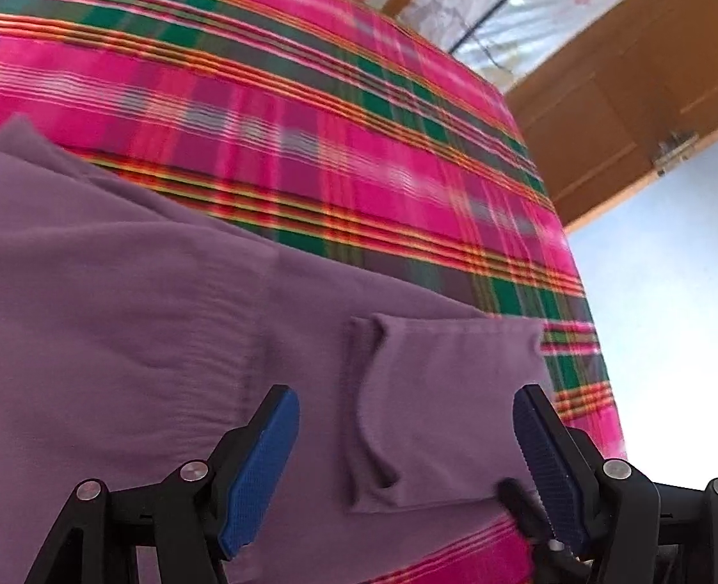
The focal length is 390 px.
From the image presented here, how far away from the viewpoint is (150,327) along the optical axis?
143 millimetres

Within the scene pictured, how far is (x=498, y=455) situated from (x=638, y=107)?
1.35m

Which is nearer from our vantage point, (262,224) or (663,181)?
(262,224)

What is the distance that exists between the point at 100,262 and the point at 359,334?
0.457ft

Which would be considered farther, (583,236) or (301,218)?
(583,236)

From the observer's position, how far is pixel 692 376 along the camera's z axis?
0.92m

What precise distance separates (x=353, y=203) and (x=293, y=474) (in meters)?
0.19

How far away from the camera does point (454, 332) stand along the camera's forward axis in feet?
0.81

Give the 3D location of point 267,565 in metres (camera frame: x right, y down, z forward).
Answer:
(-0.045, 0.121, 0.143)

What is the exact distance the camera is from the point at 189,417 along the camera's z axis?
0.14m

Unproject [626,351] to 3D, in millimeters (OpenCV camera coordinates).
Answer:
(939, 220, 1156)

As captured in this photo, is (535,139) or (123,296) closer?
(123,296)

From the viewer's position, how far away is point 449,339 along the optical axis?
0.799 feet

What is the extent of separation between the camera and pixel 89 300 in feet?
0.43

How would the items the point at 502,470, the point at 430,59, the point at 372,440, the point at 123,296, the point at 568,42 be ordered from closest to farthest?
the point at 123,296
the point at 372,440
the point at 502,470
the point at 430,59
the point at 568,42

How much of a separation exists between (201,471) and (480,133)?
20.40 inches

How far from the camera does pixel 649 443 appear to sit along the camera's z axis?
100.5 centimetres

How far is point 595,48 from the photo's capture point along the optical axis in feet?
4.13

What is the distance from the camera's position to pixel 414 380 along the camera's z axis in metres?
0.22

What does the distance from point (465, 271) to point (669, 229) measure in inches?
49.41

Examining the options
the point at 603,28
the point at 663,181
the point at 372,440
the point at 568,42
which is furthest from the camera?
the point at 568,42

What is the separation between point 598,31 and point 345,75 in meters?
1.73

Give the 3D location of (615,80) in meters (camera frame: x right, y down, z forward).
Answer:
(0.952, -0.821, 1.111)
